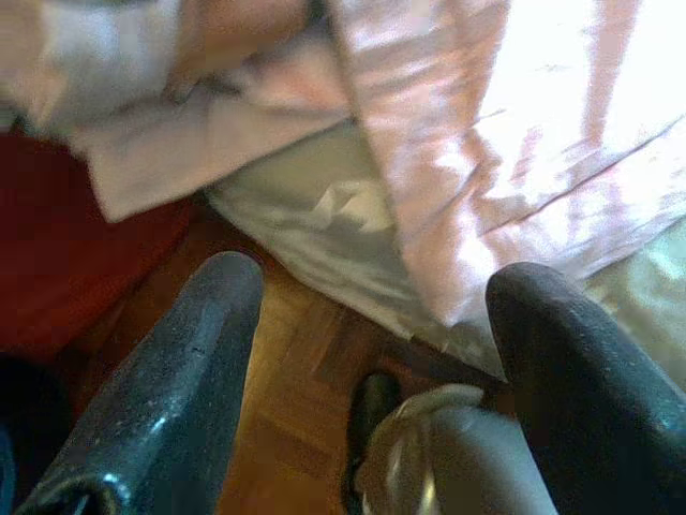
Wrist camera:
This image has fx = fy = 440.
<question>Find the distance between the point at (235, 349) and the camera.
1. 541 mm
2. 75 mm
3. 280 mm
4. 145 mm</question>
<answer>2. 75 mm</answer>
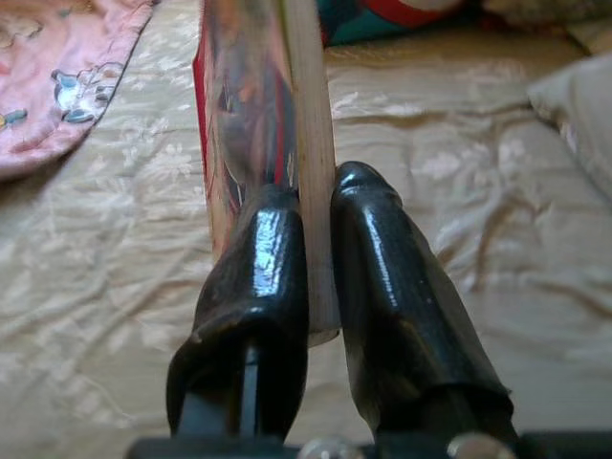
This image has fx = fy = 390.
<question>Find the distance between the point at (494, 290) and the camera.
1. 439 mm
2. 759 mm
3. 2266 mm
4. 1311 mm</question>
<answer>1. 439 mm</answer>
